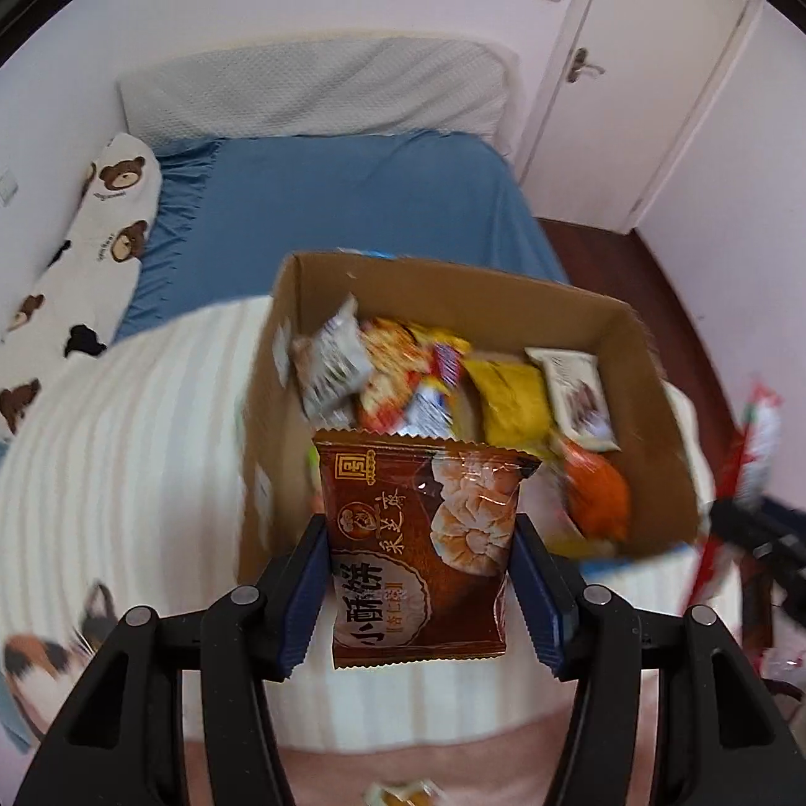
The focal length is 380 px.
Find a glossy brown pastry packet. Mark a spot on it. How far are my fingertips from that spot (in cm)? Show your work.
Where the fingertips would meet: at (419, 520), depth ≈ 13.1 cm
Glossy brown pastry packet: at (415, 552), depth ≈ 9.7 cm
Ahead = object depth − fingertip depth = 9.7 − 13.1 = -3.4 cm
Right of the fingertips ≈ -0.1 cm
Down from the fingertips ≈ 0.0 cm
Straight-line distance = √(ahead² + right² + down²) = √((-3.4)² + (-0.1)² + 0.0²) = 3.4 cm
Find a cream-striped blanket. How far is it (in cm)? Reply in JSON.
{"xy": [124, 434], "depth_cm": 27.4}
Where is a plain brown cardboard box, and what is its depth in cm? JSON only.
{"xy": [651, 385], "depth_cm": 31.7}
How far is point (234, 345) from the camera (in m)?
0.35
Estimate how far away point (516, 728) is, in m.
0.27
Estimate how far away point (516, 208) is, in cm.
103.2
